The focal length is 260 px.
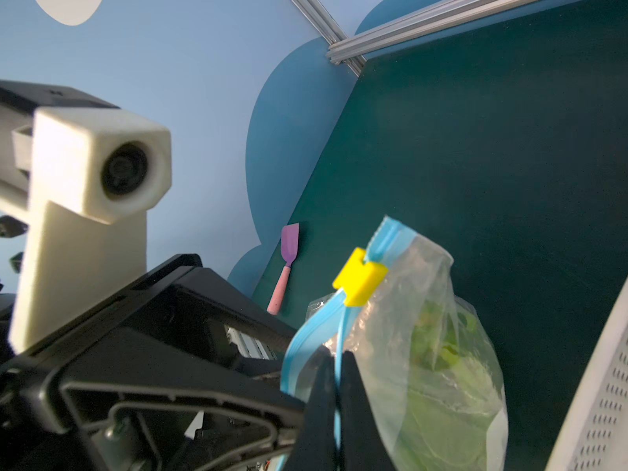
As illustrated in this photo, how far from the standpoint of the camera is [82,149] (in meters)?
0.081

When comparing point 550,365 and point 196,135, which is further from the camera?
point 196,135

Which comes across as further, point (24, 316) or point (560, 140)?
point (560, 140)

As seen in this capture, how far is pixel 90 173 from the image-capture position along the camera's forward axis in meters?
0.084

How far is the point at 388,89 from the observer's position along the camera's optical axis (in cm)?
58.8

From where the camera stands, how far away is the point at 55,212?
0.310 ft

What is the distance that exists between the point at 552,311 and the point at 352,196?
369 millimetres

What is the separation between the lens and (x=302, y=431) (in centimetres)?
6.6

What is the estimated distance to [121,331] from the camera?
0.108 meters

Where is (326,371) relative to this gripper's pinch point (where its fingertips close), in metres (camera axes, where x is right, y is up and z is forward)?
(-0.005, 0.007, -0.012)

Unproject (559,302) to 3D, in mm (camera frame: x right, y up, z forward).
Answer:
(256, -65, 266)

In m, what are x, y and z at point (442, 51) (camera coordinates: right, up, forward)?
(0.259, 0.343, 0.498)

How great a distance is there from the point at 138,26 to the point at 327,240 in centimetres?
53.0

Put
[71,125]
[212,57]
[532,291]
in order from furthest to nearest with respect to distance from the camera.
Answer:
1. [212,57]
2. [532,291]
3. [71,125]

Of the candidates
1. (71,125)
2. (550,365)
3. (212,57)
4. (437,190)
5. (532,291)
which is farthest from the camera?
(212,57)

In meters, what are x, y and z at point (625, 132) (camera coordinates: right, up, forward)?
(0.338, 0.103, 0.264)

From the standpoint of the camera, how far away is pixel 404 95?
1.777ft

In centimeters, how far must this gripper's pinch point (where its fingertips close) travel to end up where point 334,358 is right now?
1.0

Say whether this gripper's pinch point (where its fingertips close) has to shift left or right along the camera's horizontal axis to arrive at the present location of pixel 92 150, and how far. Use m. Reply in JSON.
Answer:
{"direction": "left", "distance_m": 0.076}

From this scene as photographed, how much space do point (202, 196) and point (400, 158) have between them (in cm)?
46.5

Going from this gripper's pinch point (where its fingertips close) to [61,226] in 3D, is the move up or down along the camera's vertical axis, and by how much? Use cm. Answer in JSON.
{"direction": "up", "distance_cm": 4.9}

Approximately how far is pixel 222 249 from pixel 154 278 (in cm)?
60.6

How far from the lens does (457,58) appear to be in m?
0.467

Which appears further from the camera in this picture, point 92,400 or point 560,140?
point 560,140

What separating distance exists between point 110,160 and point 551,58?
1.696 ft

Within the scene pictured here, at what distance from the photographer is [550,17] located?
360mm

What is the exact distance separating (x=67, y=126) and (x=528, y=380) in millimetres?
385
